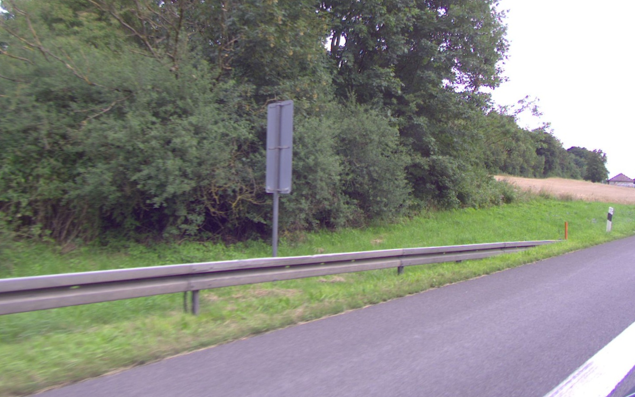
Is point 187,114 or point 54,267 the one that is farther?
point 187,114

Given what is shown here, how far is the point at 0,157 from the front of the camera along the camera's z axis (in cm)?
804

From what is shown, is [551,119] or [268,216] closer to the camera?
[268,216]

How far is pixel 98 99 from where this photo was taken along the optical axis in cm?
849

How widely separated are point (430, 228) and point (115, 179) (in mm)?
9765

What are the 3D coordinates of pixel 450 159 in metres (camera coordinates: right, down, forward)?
(4.73, -1.34, 15.66)

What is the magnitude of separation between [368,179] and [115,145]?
7.56 metres

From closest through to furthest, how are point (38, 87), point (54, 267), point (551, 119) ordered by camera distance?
point (54, 267) < point (38, 87) < point (551, 119)

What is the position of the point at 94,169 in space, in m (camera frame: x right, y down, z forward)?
(-3.78, -0.47, 7.01)

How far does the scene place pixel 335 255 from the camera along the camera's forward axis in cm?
969

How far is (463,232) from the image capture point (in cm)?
1305

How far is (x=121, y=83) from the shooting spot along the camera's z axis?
7.62 m

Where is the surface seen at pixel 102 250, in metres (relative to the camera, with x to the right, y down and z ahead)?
(-4.15, 0.97, 8.04)

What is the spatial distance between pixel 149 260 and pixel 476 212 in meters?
14.1

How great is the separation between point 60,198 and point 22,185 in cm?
103

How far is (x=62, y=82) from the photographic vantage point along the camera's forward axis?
8072mm

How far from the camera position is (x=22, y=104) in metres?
7.37

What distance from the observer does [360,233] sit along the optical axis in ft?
40.8

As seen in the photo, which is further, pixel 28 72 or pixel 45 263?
pixel 28 72

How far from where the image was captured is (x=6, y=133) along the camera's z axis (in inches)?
312

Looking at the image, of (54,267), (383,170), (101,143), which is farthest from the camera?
(383,170)

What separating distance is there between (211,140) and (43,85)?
335cm

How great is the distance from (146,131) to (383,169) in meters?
7.64
